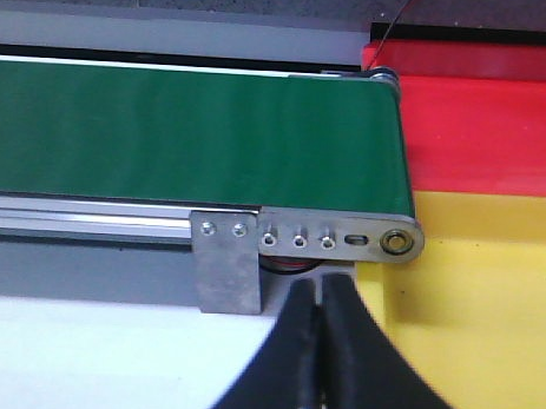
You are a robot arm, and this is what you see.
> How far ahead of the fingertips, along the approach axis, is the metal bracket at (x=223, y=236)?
16.2 centimeters
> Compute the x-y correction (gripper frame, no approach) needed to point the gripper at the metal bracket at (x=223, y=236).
4.9 centimeters to the left / 6.5 centimeters down
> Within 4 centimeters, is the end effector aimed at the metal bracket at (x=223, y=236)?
no
